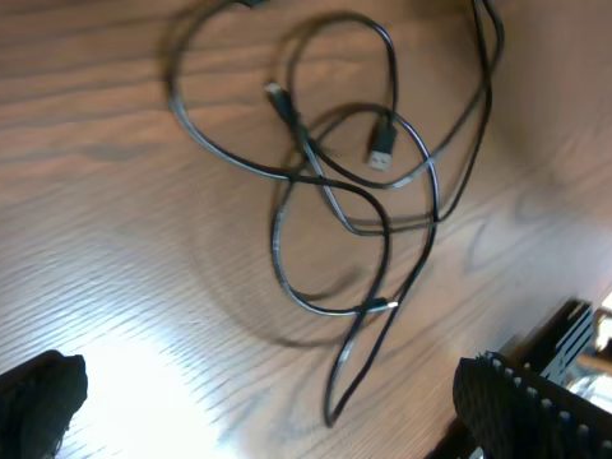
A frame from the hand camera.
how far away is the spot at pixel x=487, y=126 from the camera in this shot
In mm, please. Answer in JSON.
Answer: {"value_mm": 405}
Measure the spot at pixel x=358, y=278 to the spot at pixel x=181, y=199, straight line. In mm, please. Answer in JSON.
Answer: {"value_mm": 159}
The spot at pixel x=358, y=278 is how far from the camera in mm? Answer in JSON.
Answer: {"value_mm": 329}
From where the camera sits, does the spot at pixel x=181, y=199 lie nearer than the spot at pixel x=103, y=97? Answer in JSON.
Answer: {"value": false}
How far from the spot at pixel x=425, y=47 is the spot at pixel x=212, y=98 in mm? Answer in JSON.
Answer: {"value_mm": 193}
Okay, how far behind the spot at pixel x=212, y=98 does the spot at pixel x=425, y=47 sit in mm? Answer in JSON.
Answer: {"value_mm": 103}
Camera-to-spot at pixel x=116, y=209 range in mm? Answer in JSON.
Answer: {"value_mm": 209}
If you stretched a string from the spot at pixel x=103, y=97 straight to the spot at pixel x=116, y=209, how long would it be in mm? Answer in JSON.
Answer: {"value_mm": 56}
